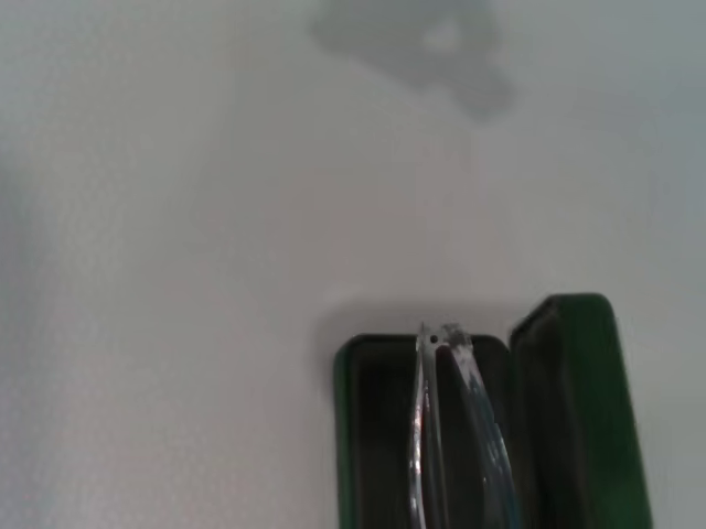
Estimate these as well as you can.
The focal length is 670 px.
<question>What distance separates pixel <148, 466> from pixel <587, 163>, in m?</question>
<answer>0.244m</answer>
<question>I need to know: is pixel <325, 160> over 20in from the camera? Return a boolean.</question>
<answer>false</answer>
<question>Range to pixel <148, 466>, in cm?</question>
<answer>22.4cm</answer>
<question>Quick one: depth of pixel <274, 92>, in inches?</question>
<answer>11.3in</answer>
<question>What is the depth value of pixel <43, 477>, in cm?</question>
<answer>21.4cm</answer>
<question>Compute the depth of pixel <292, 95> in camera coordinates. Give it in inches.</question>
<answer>11.5in</answer>
